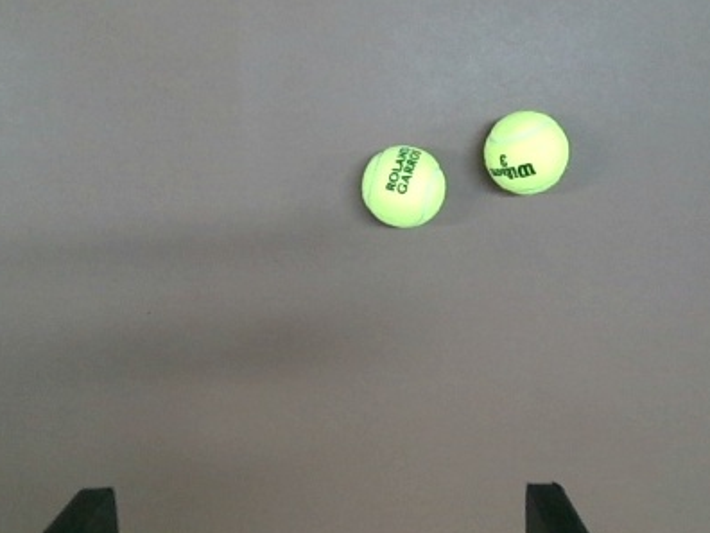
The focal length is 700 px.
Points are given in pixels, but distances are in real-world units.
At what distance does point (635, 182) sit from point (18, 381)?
592 mm

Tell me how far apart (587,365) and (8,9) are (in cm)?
59.9

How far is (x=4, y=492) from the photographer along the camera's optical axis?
2.228 feet

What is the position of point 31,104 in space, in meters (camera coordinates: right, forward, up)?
(-0.283, 0.606, 0.142)

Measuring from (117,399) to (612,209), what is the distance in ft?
1.589

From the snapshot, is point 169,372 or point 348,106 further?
point 169,372

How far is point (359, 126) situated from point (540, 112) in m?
0.156

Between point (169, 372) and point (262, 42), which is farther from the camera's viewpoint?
point (169, 372)

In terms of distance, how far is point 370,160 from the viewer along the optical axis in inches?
23.73

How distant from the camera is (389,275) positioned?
62.4 cm

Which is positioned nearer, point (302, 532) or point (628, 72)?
point (628, 72)

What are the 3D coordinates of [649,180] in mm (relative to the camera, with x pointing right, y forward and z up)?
(258, 599, 76)

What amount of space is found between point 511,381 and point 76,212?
0.423 metres

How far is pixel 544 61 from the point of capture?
583mm

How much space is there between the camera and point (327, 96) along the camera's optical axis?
0.596 metres

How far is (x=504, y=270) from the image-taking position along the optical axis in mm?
619

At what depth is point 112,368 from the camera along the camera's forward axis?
2.134ft

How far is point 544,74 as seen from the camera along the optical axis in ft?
1.920

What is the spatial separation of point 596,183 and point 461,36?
173 millimetres

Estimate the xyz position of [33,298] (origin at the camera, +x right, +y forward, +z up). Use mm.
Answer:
(-295, 640, -29)

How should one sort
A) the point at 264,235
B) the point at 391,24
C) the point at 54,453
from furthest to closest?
the point at 54,453 → the point at 264,235 → the point at 391,24

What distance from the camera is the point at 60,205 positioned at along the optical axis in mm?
622

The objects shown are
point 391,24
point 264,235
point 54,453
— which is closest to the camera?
point 391,24
